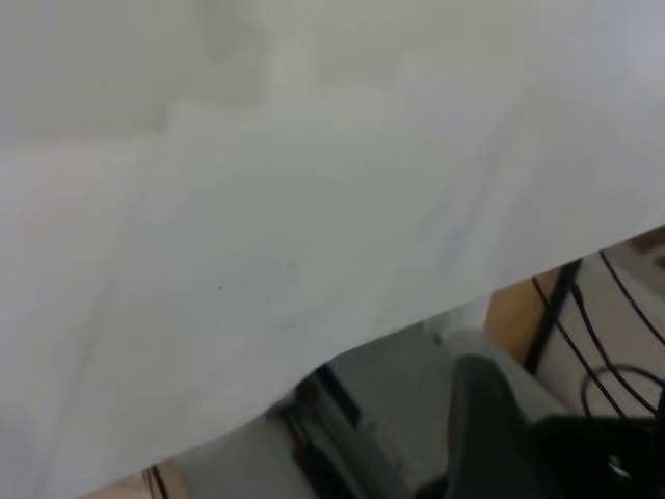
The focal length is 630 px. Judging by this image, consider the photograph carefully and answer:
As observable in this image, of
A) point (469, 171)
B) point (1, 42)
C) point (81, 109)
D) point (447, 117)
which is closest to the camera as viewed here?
point (1, 42)

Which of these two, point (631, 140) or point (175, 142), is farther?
point (631, 140)

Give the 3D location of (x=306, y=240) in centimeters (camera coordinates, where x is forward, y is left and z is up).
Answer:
(26.8, 1.4, 0.7)

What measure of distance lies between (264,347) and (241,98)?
126 millimetres

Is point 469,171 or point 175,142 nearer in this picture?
point 175,142

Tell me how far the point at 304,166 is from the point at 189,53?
0.066m

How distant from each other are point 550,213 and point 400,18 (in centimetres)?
18.0

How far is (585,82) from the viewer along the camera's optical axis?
30.9cm

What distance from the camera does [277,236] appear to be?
0.257 m

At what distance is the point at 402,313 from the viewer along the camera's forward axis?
1.122 ft

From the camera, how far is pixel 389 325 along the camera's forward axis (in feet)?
1.121

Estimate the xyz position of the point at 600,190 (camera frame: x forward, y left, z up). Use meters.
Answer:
(0.381, -0.154, 0.039)

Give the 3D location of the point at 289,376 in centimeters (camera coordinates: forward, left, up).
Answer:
(31.9, 2.5, -6.0)

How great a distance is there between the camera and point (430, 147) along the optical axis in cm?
27.6

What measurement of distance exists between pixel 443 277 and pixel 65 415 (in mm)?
194

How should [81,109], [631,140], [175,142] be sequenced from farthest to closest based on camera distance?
[631,140], [175,142], [81,109]

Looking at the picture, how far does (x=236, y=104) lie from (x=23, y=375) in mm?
123

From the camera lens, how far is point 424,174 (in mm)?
284

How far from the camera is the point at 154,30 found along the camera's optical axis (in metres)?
0.183

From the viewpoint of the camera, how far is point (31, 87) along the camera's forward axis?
0.174 metres

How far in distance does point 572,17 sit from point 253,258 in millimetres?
171

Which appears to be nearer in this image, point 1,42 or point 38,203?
point 1,42

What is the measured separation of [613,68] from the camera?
0.314 metres
